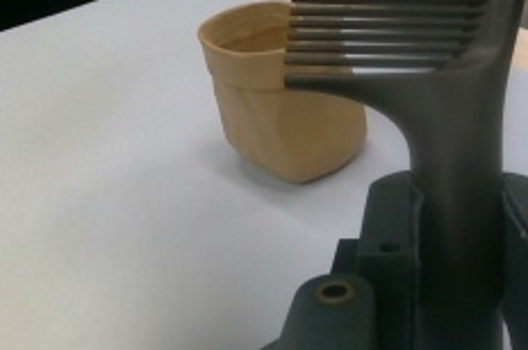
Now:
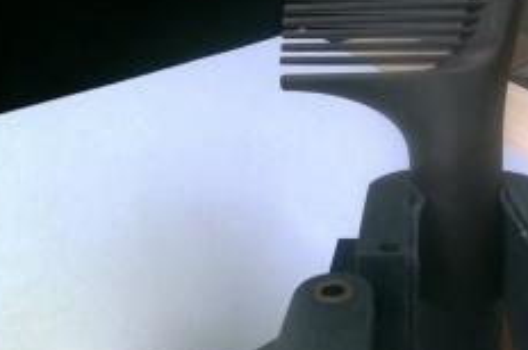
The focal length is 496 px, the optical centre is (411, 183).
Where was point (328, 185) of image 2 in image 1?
hidden
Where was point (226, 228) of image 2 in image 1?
[157, 73]
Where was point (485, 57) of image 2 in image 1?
moved
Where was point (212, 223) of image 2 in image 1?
[147, 73]
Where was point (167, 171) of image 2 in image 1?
[109, 55]
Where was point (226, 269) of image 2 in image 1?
[161, 89]
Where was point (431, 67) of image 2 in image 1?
moved
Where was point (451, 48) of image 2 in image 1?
moved
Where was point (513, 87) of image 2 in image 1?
out of view
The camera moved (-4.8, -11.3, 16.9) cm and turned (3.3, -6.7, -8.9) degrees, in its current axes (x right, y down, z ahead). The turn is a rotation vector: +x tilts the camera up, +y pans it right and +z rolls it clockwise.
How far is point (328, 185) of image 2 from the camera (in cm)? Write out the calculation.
Same point in image 1: hidden, so can't triangulate
Depth ≈ 27.3 cm
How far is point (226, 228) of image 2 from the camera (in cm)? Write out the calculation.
Same point in image 1: (157, 73)
Lens distortion: small
Without the rotation = (157, 73) rotated by (-3.3, 6.7, 8.9) degrees = (245, 76)
Shift in y = 76 - 228 = -152 px
Pixels from centre = 76 - 183 = -107 px
Depth = (focal length × move down - pixels from centre × move ahead) / shift = (496 × (-11.3) - (-107) × 16.9) / (-152) = (-5604.8 - (-1808.3)) / (-152) = -3796.5 / (-152) = 25.0 cm
